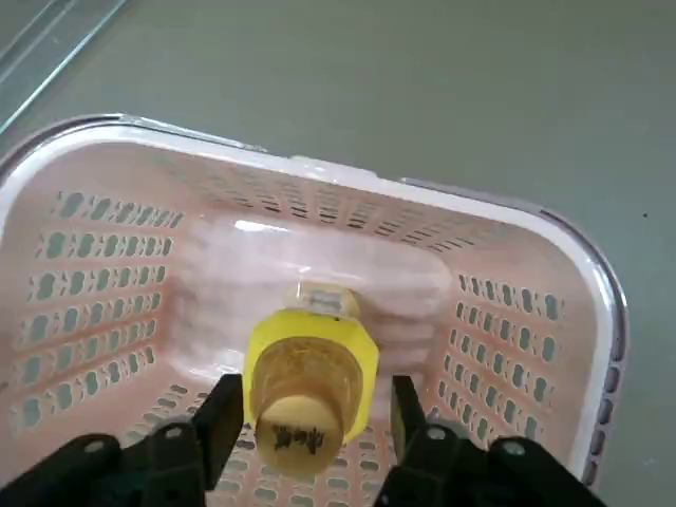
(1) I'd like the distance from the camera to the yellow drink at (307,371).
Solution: 15.4 cm
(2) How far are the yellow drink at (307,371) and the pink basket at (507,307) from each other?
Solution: 15.8 cm
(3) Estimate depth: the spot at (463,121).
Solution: 35.4 cm
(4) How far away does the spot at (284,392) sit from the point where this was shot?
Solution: 14.2 cm
